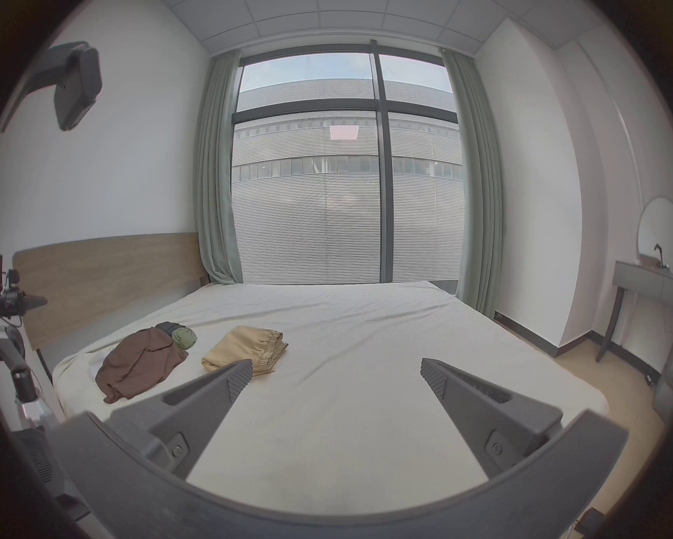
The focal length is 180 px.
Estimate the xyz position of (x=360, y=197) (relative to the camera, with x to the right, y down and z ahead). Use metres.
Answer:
(0.216, -0.635, 1.519)

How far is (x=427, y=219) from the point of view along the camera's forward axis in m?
1.439

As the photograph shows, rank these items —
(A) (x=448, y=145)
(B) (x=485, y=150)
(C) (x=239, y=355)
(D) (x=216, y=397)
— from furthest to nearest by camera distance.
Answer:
1. (A) (x=448, y=145)
2. (B) (x=485, y=150)
3. (C) (x=239, y=355)
4. (D) (x=216, y=397)

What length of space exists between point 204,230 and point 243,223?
35.0cm

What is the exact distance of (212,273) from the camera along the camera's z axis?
137.6 centimetres

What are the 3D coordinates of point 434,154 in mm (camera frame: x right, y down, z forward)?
(885, -1036, 1340)

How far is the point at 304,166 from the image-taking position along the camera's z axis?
145.8cm

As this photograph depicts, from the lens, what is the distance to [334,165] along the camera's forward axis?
1.466 meters

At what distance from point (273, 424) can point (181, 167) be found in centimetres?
187.1

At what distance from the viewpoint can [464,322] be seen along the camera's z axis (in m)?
0.732

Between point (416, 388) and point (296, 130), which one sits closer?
point (416, 388)

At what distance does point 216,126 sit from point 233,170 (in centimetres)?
45.5

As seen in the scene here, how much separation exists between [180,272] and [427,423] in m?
1.642

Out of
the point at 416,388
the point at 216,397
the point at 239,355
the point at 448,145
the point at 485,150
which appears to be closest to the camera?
the point at 216,397

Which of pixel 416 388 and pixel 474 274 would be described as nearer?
pixel 416 388

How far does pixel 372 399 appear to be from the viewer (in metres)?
0.391

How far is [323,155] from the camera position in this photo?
1445 millimetres

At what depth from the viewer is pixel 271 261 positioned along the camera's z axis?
1.579 metres

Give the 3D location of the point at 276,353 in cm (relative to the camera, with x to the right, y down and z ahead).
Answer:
(-19.8, 27.9, 55.6)

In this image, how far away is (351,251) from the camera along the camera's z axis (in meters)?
1.598

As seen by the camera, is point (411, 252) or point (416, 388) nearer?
point (416, 388)

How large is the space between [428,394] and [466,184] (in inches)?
63.67

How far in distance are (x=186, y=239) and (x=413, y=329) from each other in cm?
168.2
